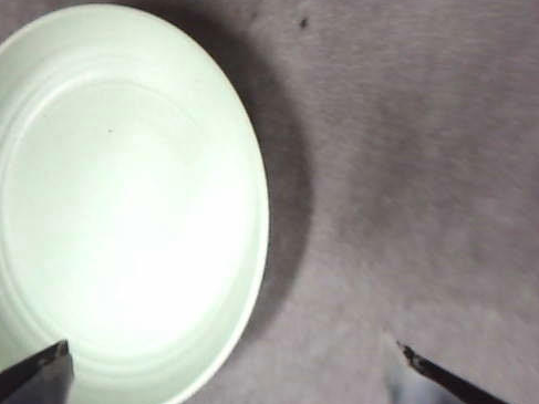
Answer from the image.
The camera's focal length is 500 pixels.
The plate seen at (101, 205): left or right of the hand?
left
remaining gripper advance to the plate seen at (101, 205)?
0.135 meters
